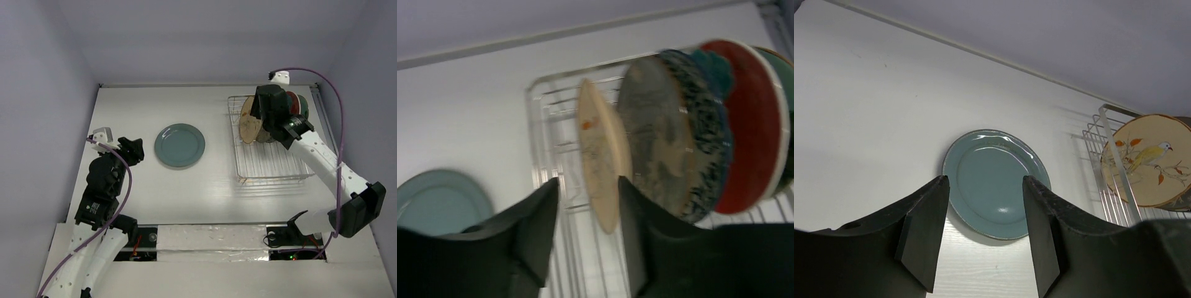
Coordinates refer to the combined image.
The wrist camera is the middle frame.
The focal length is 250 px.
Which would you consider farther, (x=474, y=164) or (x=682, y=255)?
(x=474, y=164)

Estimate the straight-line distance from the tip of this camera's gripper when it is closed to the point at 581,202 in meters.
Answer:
0.28

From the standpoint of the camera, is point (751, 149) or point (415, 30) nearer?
point (751, 149)

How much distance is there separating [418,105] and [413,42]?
14.1 centimetres

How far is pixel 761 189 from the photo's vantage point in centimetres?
23.7

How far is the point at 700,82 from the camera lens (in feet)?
0.80

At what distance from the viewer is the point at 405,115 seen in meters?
0.50

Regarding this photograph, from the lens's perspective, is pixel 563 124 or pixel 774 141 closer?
pixel 774 141

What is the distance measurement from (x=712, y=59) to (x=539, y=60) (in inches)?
13.81

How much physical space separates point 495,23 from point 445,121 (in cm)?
22.7

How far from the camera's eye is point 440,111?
1.631 feet

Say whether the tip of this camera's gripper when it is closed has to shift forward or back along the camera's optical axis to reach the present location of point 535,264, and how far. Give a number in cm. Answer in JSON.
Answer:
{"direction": "back", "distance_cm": 6.1}

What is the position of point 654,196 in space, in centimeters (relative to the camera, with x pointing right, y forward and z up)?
(7.6, 32.0, -6.0)

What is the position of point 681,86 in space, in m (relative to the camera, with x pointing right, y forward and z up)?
(0.098, 0.283, 0.074)

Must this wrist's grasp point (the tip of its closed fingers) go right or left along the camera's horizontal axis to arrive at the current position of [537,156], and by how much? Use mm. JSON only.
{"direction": "left", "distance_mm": 103}

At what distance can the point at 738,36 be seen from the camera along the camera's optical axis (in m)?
0.49

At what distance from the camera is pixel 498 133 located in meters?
0.47

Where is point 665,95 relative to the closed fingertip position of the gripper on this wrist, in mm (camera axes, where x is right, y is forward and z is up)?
(77, 106, 77)

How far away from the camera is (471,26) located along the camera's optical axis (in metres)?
0.51

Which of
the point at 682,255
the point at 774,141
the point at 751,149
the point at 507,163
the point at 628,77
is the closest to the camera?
the point at 682,255

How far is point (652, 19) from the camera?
20.80 inches

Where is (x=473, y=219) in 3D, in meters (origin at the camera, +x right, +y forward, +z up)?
(-0.210, 0.416, -0.117)

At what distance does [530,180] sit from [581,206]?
10.4 cm

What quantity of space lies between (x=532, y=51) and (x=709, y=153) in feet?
1.41

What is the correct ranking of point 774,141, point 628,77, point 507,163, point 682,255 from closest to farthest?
point 682,255
point 774,141
point 628,77
point 507,163

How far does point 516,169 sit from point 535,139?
66 millimetres

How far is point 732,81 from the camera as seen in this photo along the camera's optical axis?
277mm
